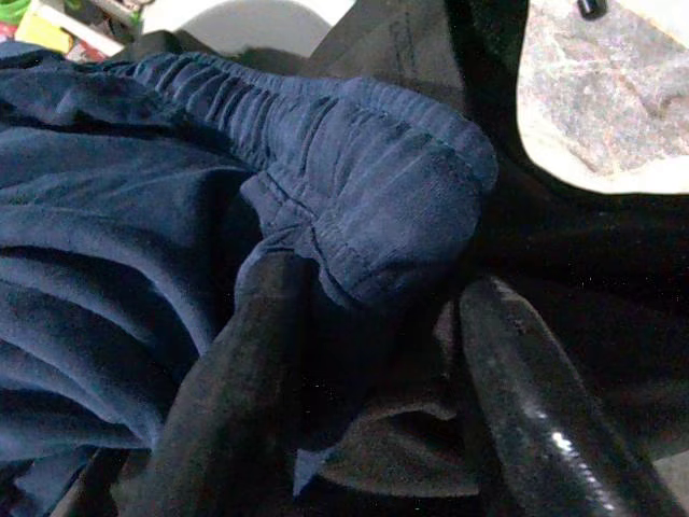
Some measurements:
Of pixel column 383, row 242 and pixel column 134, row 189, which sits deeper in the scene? Pixel column 134, row 189 is the farther one.
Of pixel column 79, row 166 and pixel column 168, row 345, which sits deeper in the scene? Pixel column 79, row 166 is the farther one.
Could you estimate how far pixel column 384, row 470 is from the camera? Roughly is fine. It's 0.10 meters away.
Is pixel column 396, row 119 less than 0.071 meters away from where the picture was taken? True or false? false
